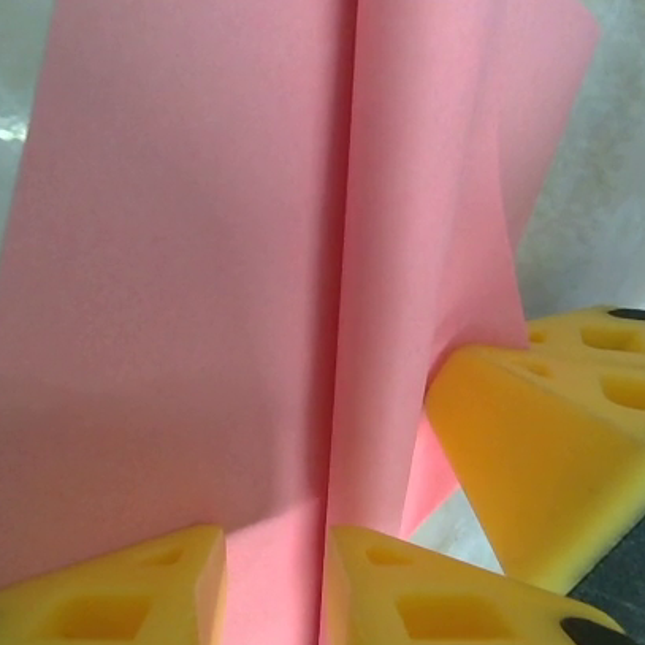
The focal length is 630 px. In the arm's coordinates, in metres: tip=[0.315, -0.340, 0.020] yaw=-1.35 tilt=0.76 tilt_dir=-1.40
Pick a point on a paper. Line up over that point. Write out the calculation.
Paper: at (167, 351)
Going straight down, the gripper lands at: (253, 537)
Gap right in the picture ≈ -0.012 m
Gap up in the picture ≈ 0.038 m
Picture right, in the arm's axes = (cos(yaw), sin(yaw)) = (cos(-1.35), sin(-1.35)) = (0.219, -0.976)
Picture up, in the arm's axes = (-sin(yaw), cos(yaw)) = (0.976, 0.219)
Move = gap right × picture right + gap up × picture up = -0.012 × (0.219, -0.976) + 0.038 × (0.976, 0.219) = (0.034, 0.020) m
Goal = tip + move = (0.315, -0.340) + (0.034, 0.020) = (0.349, -0.320) m
Length of the move = √(0.034² + 0.020²) = 0.039 m
Lined up already (within 0.02 m)? 0.039 ≥ 0.02, so no
